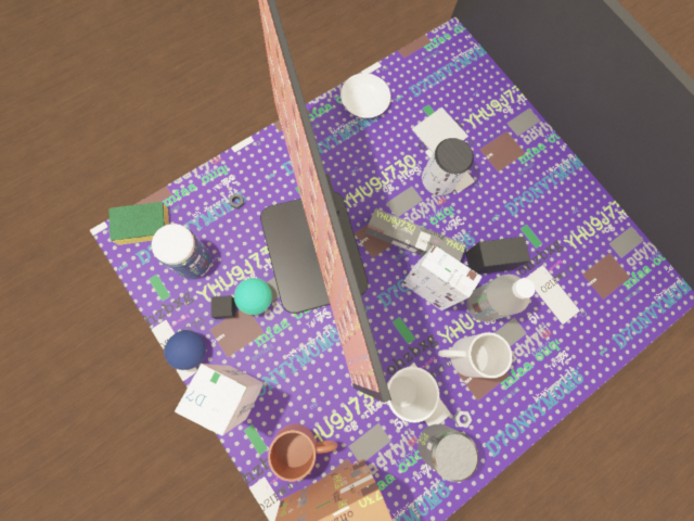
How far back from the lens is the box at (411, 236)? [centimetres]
84.8cm
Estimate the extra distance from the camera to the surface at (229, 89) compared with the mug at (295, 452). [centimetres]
114.1cm
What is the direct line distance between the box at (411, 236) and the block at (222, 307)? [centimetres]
37.3cm
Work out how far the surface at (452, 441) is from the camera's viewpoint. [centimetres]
69.6cm
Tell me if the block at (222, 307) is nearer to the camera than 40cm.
No
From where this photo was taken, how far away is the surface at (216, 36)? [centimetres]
197.5cm
